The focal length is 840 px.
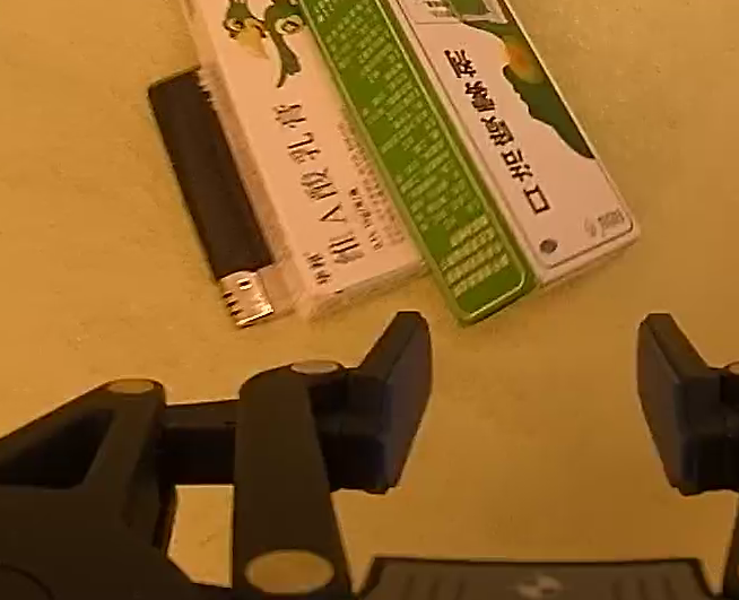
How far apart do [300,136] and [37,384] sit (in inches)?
4.32

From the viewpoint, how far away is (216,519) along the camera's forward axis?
0.232 metres

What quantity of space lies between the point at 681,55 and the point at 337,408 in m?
0.211

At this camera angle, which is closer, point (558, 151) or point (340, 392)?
point (340, 392)

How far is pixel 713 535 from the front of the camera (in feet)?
0.772

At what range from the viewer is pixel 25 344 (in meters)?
0.245

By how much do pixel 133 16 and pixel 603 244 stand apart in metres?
0.169

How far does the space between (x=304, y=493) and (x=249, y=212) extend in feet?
0.552

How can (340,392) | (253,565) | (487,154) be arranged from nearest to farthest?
(253,565), (340,392), (487,154)

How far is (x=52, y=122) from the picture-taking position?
0.260 meters

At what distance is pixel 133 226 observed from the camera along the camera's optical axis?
25.3cm

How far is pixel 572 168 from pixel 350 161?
59 millimetres

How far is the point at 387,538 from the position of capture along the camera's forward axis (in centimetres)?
23.6

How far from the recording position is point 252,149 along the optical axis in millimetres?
222

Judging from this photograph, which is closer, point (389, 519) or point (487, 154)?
point (487, 154)

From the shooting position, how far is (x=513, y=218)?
0.645ft

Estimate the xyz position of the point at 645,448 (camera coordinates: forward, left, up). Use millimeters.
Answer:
(240, -79, -46)

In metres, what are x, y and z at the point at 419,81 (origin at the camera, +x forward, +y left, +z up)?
(0.203, -0.012, 0.053)

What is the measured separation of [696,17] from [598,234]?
0.110m

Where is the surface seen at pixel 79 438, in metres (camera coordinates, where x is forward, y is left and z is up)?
(0.096, 0.035, -0.017)

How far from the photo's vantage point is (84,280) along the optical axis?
0.251 metres

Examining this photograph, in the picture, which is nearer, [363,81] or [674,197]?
[363,81]

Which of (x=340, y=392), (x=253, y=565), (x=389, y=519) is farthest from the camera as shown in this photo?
(x=389, y=519)
